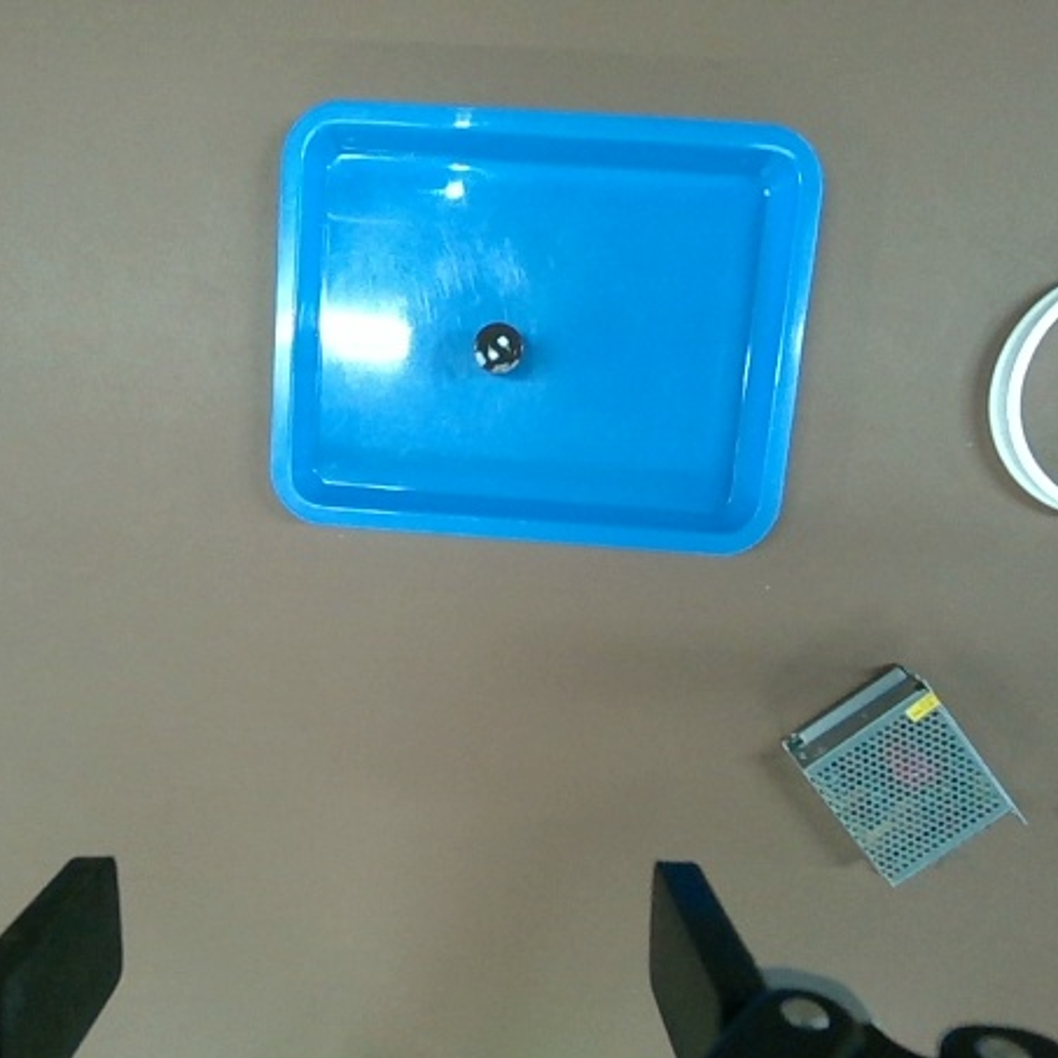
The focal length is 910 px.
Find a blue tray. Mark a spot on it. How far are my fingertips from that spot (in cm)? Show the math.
Where the fingertips would meet: pixel (385, 913), depth ≈ 16.4 cm
Blue tray: pixel (638, 244), depth ≈ 58.7 cm
Ahead = object depth - fingertip depth = 58.7 - 16.4 = 42.3 cm
Right of the fingertips ≈ 13.8 cm
Down from the fingertips ≈ -27.5 cm
Distance = √(ahead² + right² + down²) = √(42.3² + 13.8² + (-27.5)²) = 52.3 cm
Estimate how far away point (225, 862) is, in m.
0.683
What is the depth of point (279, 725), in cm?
66.1
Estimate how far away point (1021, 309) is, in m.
0.583
